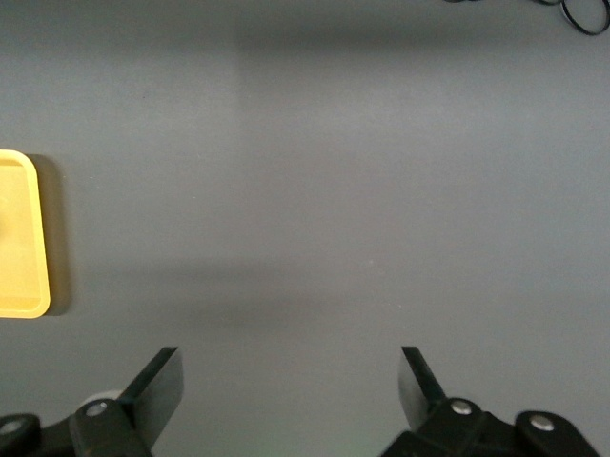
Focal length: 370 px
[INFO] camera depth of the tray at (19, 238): 22.9 inches.
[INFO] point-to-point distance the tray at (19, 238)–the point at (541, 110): 32.4 inches.
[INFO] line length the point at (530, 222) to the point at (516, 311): 5.7 inches.
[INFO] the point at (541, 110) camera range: 20.9 inches.
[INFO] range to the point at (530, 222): 21.9 inches.
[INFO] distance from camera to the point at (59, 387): 24.7 inches.
